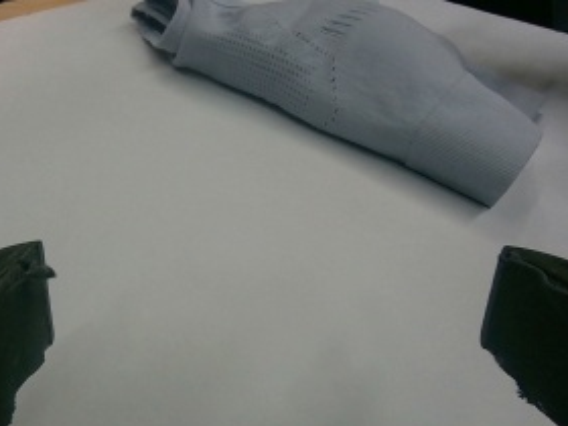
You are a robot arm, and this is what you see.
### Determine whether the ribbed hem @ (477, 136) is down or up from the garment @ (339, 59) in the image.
down

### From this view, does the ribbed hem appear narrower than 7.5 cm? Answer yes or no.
yes

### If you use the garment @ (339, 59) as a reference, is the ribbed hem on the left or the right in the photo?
right

